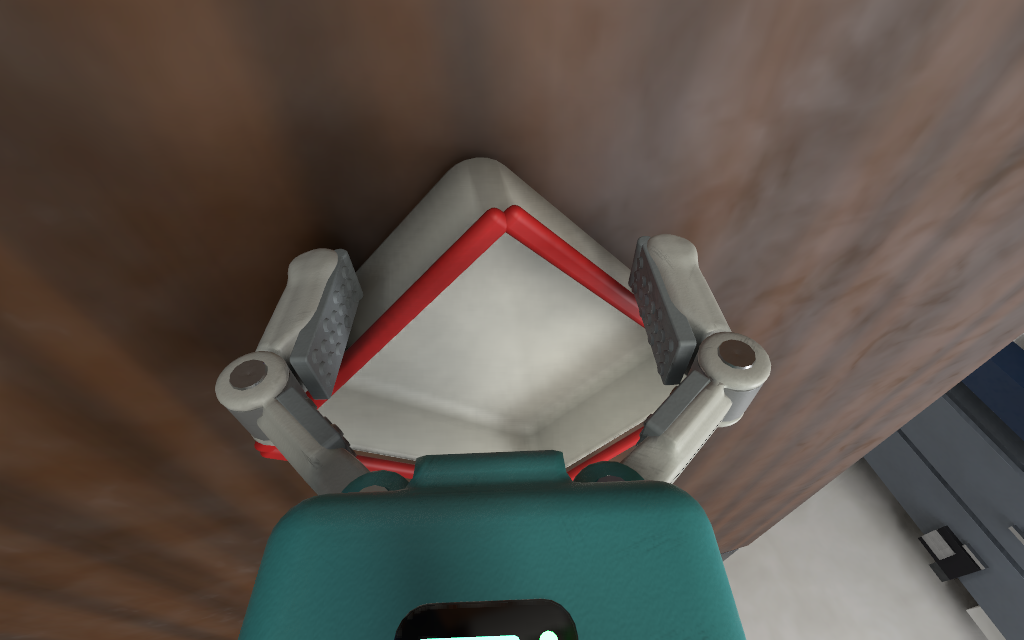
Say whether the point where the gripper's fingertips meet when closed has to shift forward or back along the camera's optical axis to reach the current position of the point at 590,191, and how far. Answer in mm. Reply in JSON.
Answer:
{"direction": "forward", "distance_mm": 19}

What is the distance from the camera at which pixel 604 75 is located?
113 millimetres

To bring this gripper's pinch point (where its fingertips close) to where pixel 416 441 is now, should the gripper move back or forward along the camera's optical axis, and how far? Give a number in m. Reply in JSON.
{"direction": "forward", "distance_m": 0.057}

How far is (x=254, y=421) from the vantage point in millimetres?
88

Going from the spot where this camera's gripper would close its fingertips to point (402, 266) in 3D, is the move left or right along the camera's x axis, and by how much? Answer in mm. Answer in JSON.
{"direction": "left", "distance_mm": 22}

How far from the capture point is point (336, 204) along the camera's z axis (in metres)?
0.12

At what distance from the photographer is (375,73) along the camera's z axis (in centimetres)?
10.0

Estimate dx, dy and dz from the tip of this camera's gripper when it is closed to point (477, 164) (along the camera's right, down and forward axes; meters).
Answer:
(-0.004, -0.023, -0.006)

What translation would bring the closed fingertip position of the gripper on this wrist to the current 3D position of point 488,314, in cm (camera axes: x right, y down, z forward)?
(-0.4, 1.2, 4.4)

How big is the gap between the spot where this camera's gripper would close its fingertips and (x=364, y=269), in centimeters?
3.8

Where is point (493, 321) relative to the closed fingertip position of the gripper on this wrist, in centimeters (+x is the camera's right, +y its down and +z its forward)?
(-0.2, 1.5, 4.8)

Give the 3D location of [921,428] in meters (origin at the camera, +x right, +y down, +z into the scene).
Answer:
(2.813, 0.745, 3.209)

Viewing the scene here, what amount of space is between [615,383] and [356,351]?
13.2cm

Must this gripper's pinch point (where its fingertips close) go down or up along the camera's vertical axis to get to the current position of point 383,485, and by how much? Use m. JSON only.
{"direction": "down", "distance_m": 0.040}

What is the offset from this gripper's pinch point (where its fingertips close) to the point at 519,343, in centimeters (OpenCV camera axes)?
(0.7, 2.3, 6.1)

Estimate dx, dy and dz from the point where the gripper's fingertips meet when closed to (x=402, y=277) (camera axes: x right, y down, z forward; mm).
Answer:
(-22, 4, -6)

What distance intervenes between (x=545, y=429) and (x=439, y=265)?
0.489 ft

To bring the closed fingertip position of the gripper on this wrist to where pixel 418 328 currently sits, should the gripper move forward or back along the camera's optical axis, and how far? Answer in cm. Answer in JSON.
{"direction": "forward", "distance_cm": 4.0}

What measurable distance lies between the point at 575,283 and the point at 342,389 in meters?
0.09

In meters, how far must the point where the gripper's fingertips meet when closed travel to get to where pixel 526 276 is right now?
0.04
